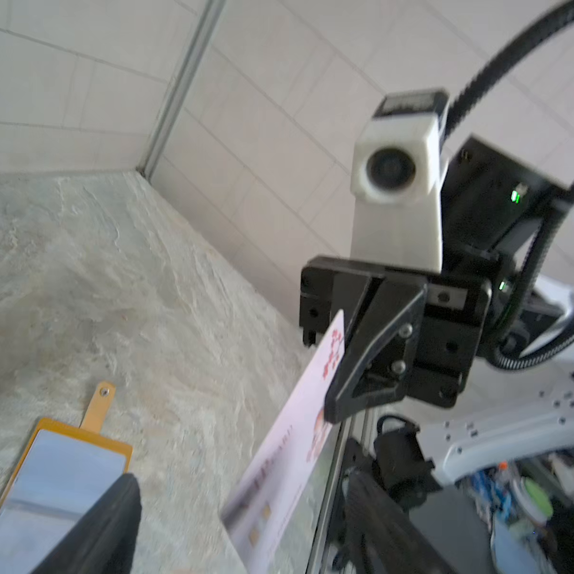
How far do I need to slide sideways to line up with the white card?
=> 0.6 cm right
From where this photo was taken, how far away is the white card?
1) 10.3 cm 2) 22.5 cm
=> 1
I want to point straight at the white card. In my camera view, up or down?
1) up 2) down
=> 2
